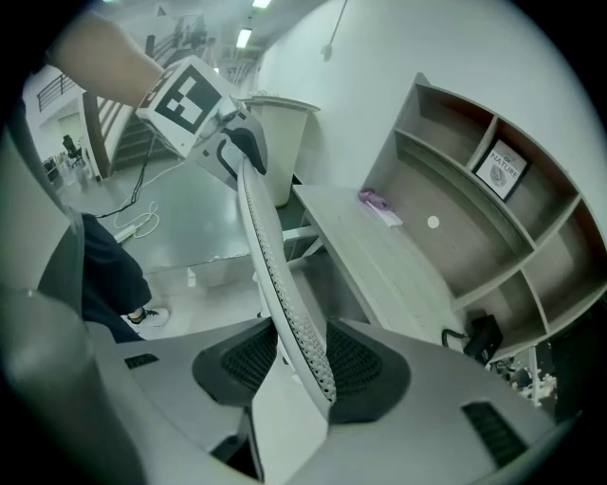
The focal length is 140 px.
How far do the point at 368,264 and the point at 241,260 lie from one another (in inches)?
27.57

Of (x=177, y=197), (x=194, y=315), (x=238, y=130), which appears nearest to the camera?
(x=238, y=130)

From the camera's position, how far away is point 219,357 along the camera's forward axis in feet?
0.15

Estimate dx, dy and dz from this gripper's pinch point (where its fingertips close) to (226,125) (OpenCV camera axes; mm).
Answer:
(-92, -208, 30)

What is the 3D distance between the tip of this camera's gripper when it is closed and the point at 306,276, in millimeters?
542

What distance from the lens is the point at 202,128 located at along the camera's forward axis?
0.11 metres

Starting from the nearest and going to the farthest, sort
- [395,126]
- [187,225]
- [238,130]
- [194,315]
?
[238,130] → [395,126] → [194,315] → [187,225]

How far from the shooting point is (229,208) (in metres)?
1.01

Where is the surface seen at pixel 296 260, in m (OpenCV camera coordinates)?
(-0.034, 0.068, 0.683)

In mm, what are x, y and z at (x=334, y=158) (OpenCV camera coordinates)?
(220, -626, 913)

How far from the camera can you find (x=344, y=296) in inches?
24.48

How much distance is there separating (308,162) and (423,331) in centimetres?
137.6

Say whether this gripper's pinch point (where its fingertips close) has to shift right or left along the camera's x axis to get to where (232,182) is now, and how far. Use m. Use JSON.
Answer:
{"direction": "left", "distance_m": 0.103}

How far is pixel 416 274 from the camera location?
1.335ft

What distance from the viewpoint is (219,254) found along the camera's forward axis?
0.77m

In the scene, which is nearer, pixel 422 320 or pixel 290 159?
pixel 422 320

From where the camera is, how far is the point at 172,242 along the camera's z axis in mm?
703

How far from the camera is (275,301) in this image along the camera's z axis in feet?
0.32

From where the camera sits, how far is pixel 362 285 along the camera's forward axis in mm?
329

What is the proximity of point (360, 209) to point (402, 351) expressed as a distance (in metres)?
0.59

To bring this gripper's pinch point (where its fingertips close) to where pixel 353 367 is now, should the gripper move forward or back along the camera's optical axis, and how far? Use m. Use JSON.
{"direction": "back", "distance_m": 0.041}

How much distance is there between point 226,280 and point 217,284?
67 mm

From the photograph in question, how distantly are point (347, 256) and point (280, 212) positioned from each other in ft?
2.78

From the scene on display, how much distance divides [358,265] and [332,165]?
0.87 meters

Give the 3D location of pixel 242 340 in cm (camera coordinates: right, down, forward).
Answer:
(-3.2, 4.9, 6.2)

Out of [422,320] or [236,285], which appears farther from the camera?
[236,285]

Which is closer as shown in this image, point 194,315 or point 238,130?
point 238,130
